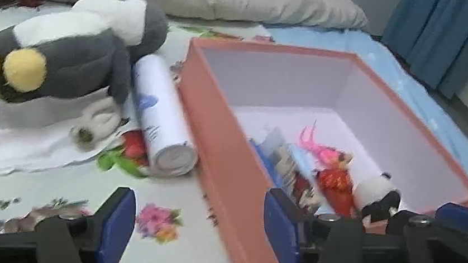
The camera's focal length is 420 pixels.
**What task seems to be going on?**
Sorting items into or out of a box

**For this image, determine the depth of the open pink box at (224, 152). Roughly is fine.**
18 inches

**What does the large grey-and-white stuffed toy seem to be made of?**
It seems to be made of soft, plush fabric.

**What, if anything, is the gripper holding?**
The gripper does not appear to be holding anything.

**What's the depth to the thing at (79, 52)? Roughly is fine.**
19 inches

